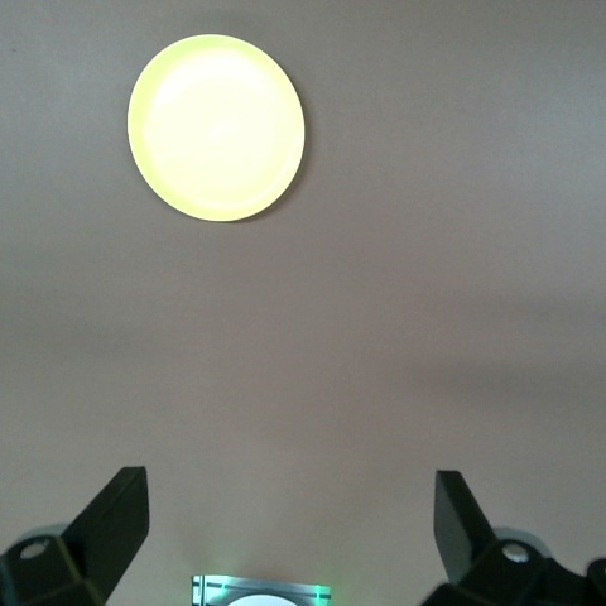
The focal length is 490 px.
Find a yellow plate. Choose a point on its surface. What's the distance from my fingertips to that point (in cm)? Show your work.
Where the fingertips would meet: at (296, 482), depth: about 16.4 cm
Yellow plate: at (215, 120), depth: about 51.8 cm
Forward = object depth - fingertip depth = 51.8 - 16.4 = 35.4 cm
Right of the fingertips: about -11.0 cm
Down from the fingertips: about -25.6 cm
Distance = sqrt(forward^2 + right^2 + down^2) = sqrt(35.4^2 + (-11.0)^2 + (-25.6)^2) = 45.1 cm
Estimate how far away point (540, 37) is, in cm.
49.3
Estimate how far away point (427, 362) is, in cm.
58.3
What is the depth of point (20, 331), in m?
0.586
